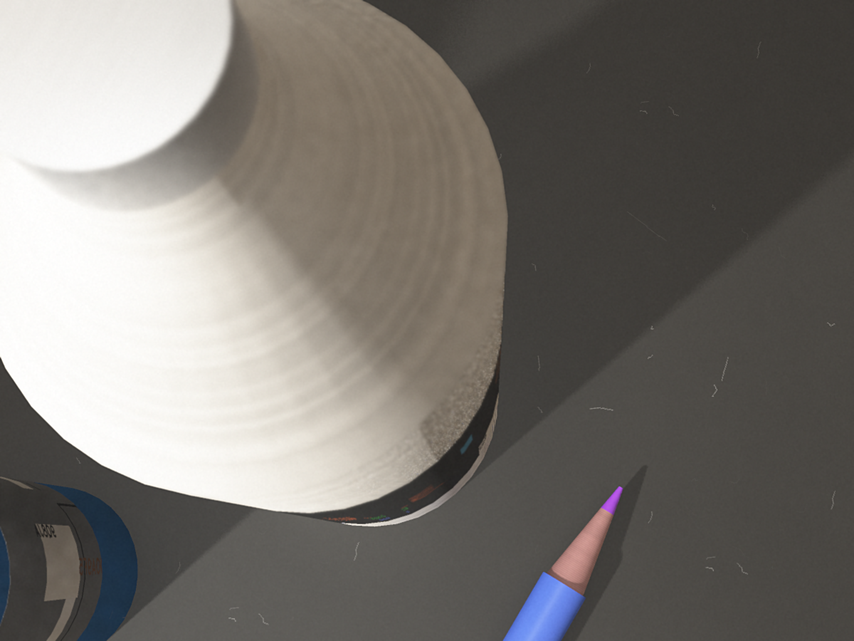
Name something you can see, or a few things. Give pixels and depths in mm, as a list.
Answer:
- bottle [251, 250]: 153 mm

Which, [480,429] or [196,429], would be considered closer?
[196,429]

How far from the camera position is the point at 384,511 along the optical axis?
323 millimetres

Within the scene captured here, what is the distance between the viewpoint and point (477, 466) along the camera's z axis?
0.420 metres

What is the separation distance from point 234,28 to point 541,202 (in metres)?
0.320

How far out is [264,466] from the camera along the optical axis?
0.187 m

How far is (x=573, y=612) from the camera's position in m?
0.402

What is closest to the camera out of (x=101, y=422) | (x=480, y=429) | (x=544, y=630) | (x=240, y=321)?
(x=240, y=321)

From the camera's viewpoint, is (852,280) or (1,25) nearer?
(1,25)

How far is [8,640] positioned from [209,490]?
157mm

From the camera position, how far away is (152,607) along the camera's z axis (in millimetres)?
421

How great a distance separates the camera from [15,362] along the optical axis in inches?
7.63

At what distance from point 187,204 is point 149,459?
0.202 ft

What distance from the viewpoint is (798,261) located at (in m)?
0.432

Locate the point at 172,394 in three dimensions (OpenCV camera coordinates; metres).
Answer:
(-0.036, 0.010, 0.173)

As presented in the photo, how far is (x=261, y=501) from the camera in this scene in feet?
0.691

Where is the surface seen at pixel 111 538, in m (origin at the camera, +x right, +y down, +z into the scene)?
(-0.103, 0.071, 0.403)

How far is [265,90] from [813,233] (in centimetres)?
33.0
